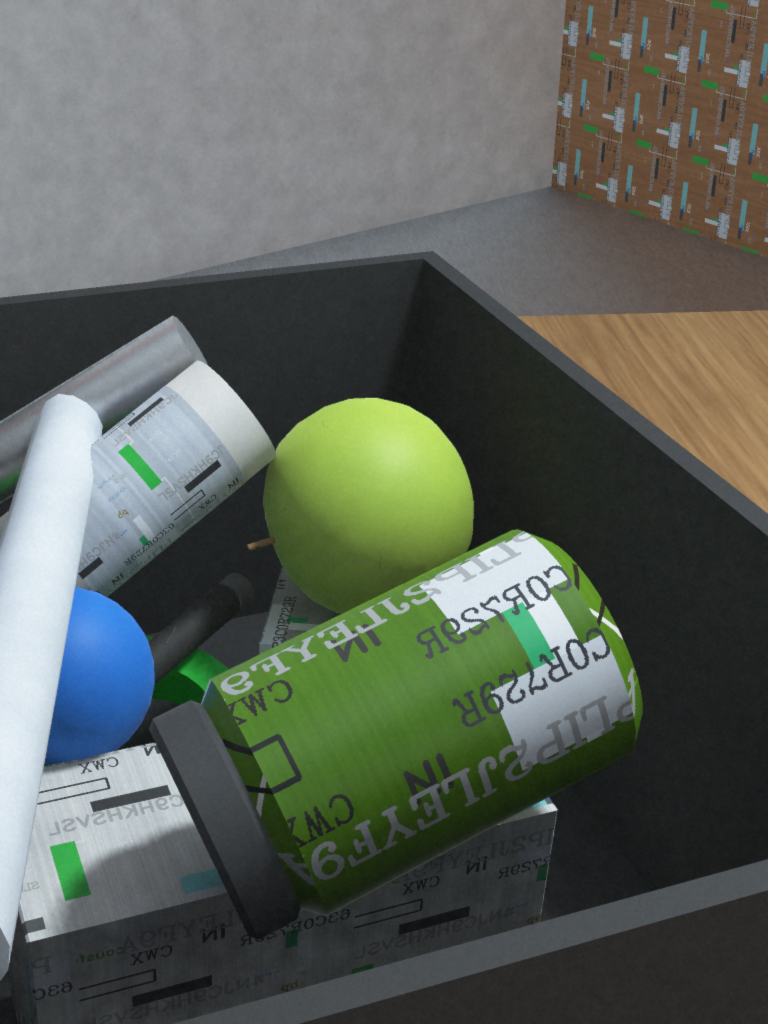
1. Depth of the jar at pixel <402, 729> from the viewer in inches? Tell me briefly.
Around 14.9 inches.
2. Estimate how far from the lens pixel <194, 515> is. I need it in inches. Tell me briefly.
The depth is 21.5 inches.
3. the depth at pixel <487, 256> in inches? Tell me briefly.
About 134.2 inches.
4. Range to pixel <323, 342> in inches? Tell me briefly.
26.3 inches or so.
5. Do you think pixel <298, 130> or pixel <64, 847> is closer to the camera? Tell me briefly.
Pixel <64, 847> is closer.
